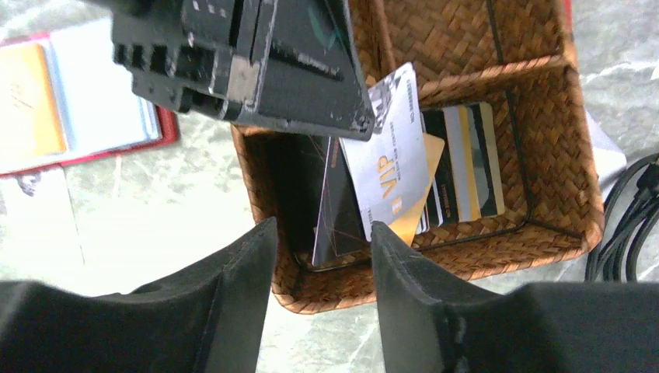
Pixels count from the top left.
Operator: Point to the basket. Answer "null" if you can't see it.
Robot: (575, 210)
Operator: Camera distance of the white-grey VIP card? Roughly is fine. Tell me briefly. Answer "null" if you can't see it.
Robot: 18 cm, roughly.
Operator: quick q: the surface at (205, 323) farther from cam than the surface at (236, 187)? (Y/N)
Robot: N
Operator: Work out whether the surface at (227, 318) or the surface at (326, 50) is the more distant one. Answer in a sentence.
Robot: It's the surface at (326, 50).
